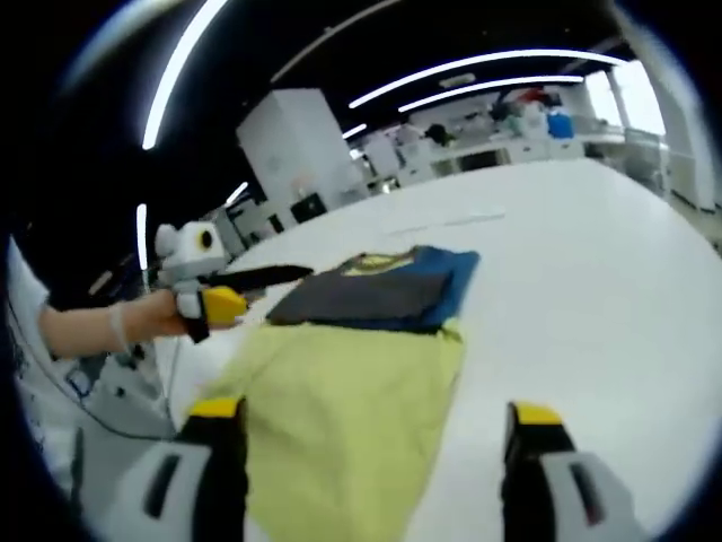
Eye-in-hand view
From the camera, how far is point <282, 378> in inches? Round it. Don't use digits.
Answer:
ten inches
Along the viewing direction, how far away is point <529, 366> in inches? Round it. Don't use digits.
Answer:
six inches
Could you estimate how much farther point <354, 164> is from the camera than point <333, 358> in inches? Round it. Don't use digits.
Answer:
eighty-seven inches
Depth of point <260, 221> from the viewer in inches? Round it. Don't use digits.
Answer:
one hundred ninety-nine inches
